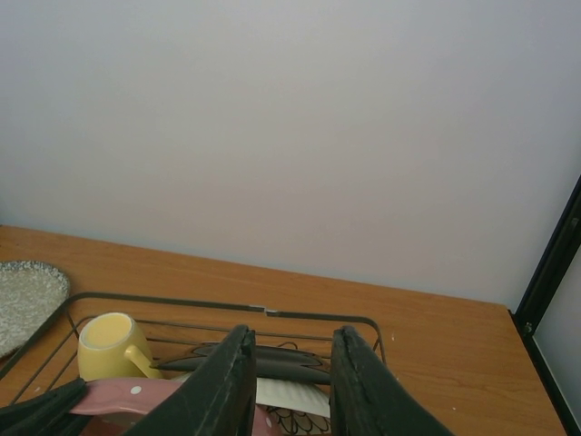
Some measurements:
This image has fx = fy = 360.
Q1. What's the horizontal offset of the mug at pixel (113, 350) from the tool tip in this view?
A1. Left: 0.194 m

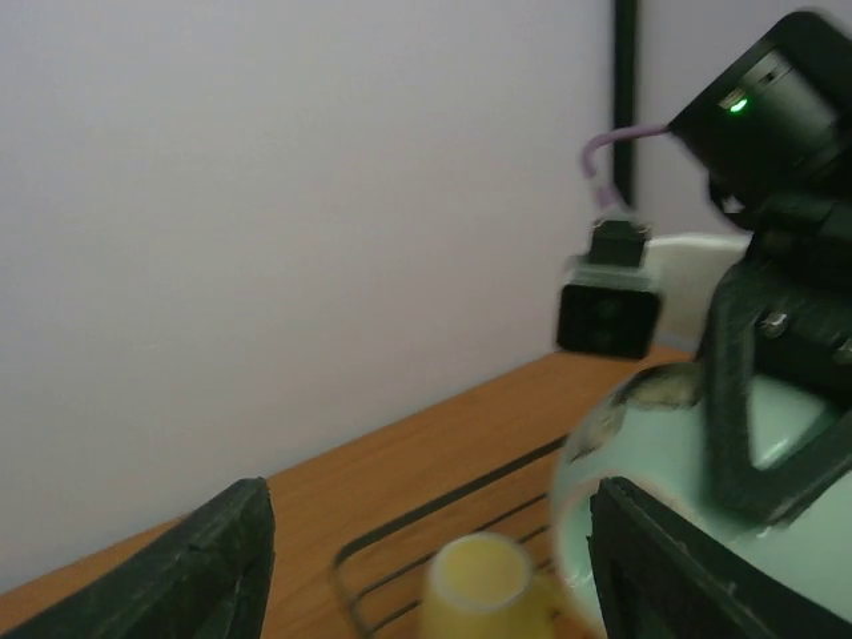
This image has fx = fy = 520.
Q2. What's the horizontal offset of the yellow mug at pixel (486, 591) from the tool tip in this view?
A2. Right: 0.032 m

